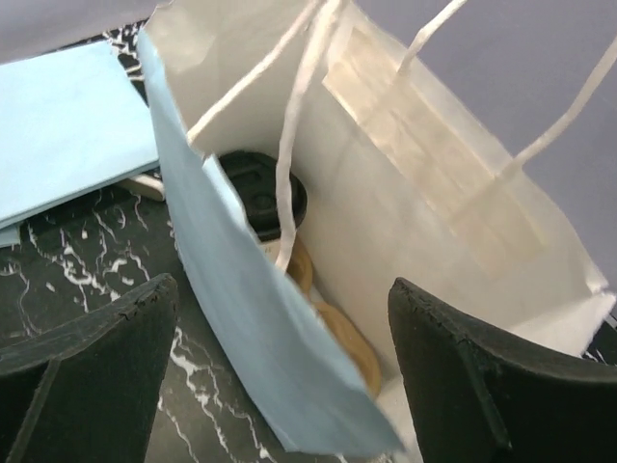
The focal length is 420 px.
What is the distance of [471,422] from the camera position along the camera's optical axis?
0.276 ft

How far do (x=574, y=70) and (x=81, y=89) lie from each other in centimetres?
51.6

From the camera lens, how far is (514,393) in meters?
0.069

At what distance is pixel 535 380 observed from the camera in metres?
0.063

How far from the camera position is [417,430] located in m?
0.117

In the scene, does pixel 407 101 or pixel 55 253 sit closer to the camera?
pixel 407 101

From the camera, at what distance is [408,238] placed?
274mm

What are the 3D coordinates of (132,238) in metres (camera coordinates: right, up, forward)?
(-0.179, -0.007, 0.414)

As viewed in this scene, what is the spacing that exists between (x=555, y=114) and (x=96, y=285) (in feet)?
1.659

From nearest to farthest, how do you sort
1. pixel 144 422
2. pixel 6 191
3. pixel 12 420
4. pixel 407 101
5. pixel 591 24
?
pixel 12 420 < pixel 144 422 < pixel 407 101 < pixel 6 191 < pixel 591 24

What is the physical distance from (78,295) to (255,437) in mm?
208

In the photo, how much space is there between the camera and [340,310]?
394 mm

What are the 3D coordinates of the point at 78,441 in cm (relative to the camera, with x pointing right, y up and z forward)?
(-4.4, -4.0, 7.7)

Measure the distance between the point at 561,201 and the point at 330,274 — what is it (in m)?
0.311

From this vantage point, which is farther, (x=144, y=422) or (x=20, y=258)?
(x=20, y=258)

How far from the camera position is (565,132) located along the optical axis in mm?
459

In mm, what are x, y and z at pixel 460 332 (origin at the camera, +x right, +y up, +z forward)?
(34, -22, 94)

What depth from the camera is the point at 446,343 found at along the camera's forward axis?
96 mm

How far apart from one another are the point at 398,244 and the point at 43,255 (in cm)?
33.3

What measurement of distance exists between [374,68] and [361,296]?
0.612 ft

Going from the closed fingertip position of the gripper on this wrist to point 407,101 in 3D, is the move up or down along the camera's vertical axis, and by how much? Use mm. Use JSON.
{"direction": "up", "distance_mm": 91}

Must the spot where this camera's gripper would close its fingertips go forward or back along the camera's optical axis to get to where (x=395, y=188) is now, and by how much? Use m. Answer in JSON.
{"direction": "forward", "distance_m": 0.115}

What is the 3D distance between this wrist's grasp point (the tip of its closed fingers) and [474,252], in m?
0.132

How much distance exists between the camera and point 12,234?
38.5 centimetres

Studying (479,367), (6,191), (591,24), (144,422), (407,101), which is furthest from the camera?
(591,24)

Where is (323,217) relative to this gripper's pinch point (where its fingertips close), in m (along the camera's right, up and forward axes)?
(0.022, 0.031, 0.198)

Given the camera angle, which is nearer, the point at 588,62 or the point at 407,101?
the point at 407,101
